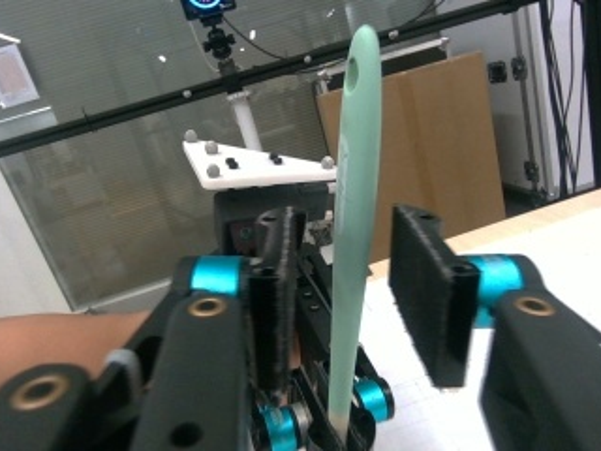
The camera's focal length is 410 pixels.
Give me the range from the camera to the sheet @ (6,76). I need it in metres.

2.21m

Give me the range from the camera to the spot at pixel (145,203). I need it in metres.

2.48m

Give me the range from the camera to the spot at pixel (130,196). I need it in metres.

2.45m

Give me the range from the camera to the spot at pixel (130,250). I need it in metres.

2.53m

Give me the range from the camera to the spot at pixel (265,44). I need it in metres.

2.46m

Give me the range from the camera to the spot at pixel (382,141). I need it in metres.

1.93m

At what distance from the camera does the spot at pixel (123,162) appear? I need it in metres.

2.40m

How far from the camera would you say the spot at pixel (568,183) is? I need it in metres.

1.29m

